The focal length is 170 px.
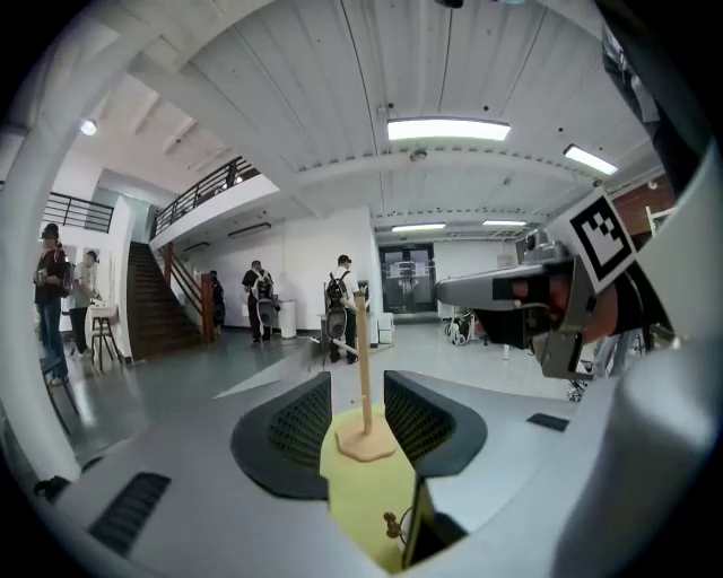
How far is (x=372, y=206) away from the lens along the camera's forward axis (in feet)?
11.116

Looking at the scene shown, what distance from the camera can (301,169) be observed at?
6.886 feet

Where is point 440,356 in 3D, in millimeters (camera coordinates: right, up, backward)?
(1346, -1082, -2480)

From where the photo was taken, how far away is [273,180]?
1919mm

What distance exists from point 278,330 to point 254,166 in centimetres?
314.2

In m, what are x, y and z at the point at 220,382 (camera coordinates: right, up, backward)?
(-1.347, -0.921, -1.288)

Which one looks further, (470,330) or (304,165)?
(470,330)

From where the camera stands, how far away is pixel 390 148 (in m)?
1.790

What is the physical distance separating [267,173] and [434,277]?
4845 mm

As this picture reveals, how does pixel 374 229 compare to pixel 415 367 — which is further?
pixel 374 229

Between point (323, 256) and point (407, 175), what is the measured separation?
2.166 meters

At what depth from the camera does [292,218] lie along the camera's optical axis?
353.2cm

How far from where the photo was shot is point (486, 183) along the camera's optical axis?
2314 mm

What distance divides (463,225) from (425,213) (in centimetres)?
126.3

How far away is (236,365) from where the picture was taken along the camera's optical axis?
1741 mm

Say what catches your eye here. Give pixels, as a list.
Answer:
- railed mezzanine (209,185)

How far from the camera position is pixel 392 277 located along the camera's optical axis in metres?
5.146
